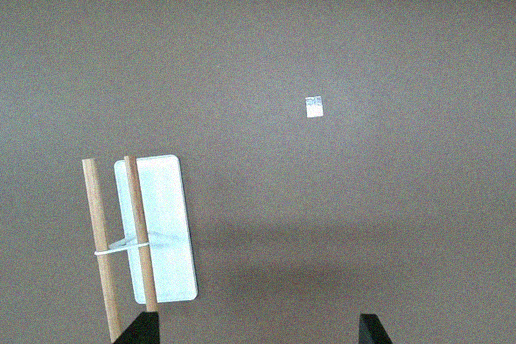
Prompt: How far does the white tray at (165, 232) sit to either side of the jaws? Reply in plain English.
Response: That's 178 mm to the left.

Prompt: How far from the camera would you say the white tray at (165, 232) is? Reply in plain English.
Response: It's roughly 546 mm from the lens.

